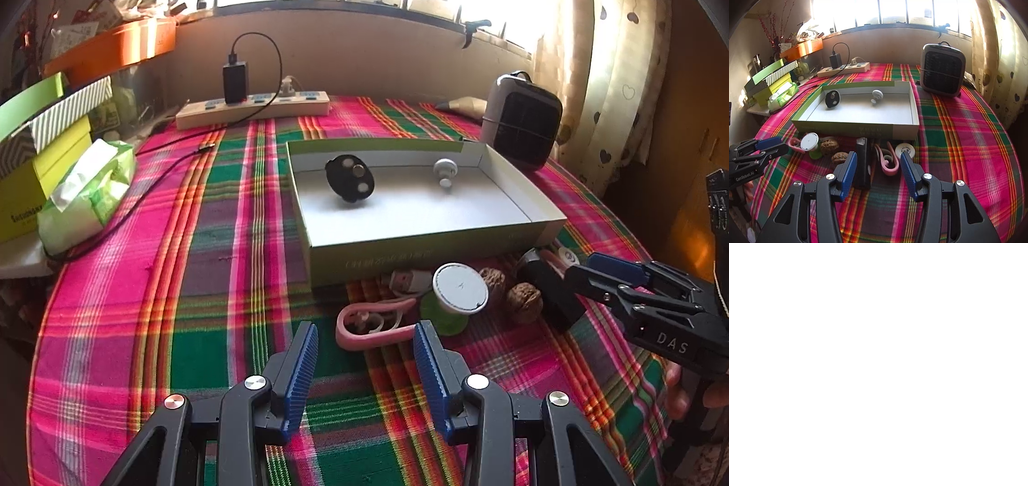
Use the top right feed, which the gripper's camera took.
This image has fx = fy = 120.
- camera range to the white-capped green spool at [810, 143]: 15.0 cm
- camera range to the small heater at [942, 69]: 21.7 cm
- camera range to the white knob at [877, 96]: 25.0 cm
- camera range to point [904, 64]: 48.4 cm
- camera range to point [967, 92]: 28.8 cm
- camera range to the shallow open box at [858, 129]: 17.3 cm
